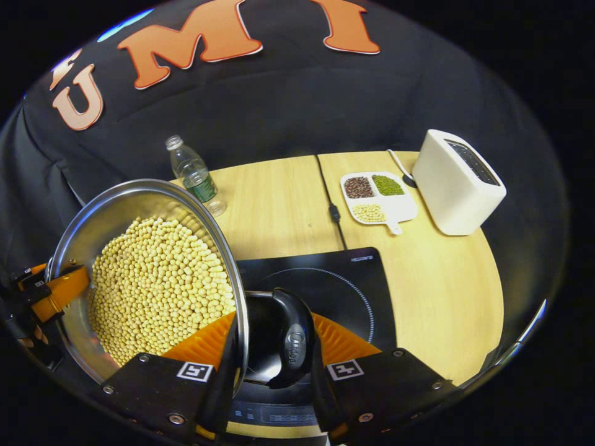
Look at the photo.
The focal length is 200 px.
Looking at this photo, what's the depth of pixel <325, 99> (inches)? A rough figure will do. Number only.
15
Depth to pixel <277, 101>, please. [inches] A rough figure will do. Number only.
15
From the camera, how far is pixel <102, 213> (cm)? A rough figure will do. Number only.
14
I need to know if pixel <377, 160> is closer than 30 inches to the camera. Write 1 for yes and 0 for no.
1
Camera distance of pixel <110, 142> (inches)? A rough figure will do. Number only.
15
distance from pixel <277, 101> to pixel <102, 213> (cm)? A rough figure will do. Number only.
43
